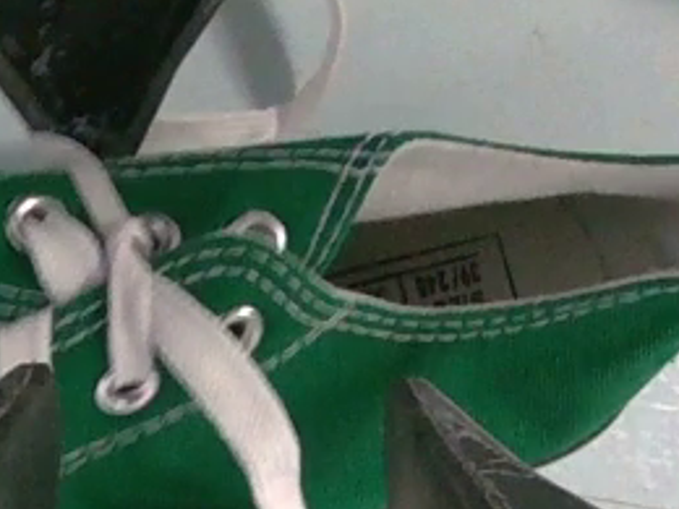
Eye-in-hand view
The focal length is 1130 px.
**Is the surface at <604, 497> in excess of 20 cm from the lens?
A. Yes
B. No**
A

**Need to know if the surface at <510, 77> is further from the camera than the surface at <317, 353>.
A. No
B. Yes**
B

**If I'm looking through this camera, how far away is the surface at <523, 118>?
A. 17.1 cm
B. 27.1 cm**
B

**How far away does the surface at <526, 379> sit from the point where this was shot?
A. 11.7 cm
B. 20.0 cm**
B

